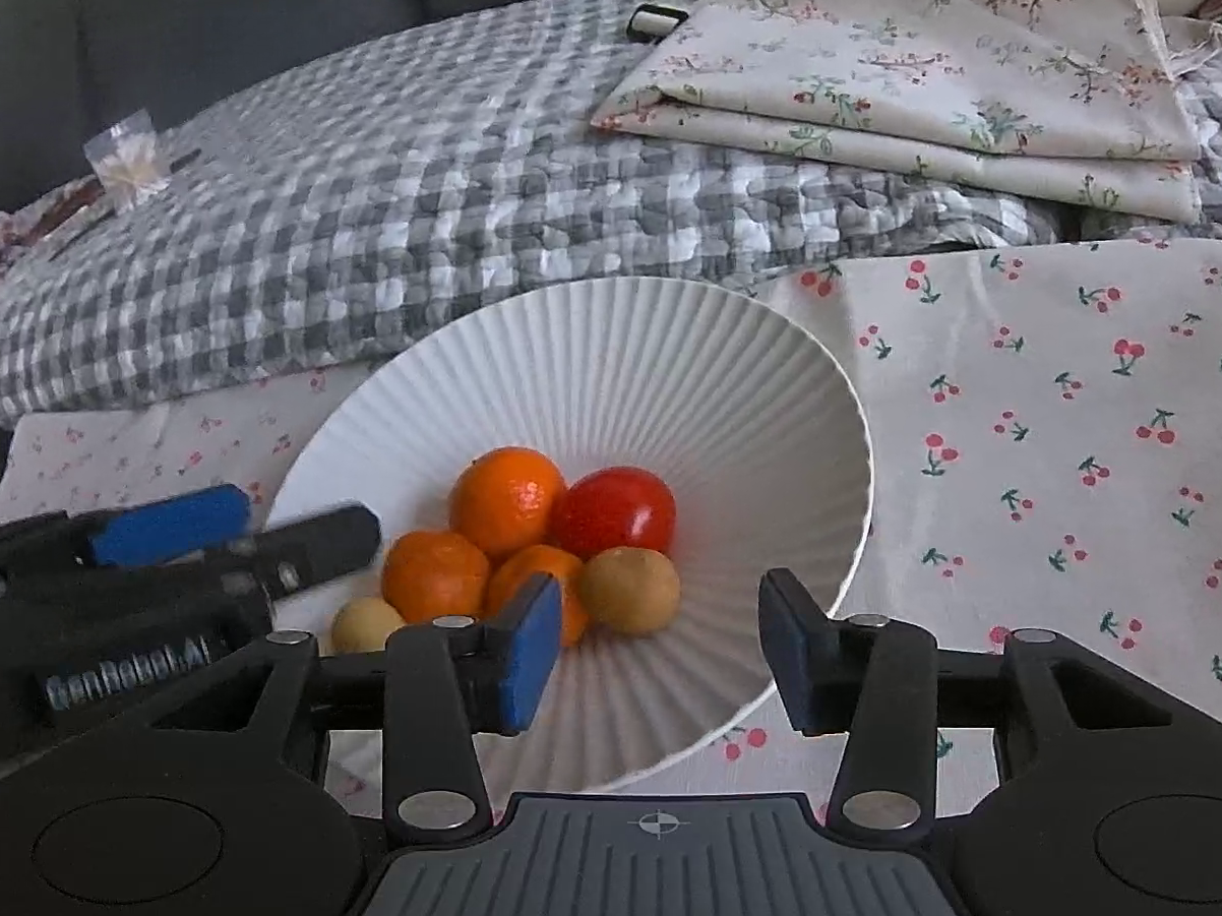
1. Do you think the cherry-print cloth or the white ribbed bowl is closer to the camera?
The cherry-print cloth.
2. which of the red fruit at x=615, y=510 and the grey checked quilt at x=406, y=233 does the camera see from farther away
The grey checked quilt is further away.
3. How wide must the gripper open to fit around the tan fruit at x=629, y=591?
Maybe 3.0 cm.
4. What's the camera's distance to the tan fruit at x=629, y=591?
Roughly 20.9 cm from the viewpoint.
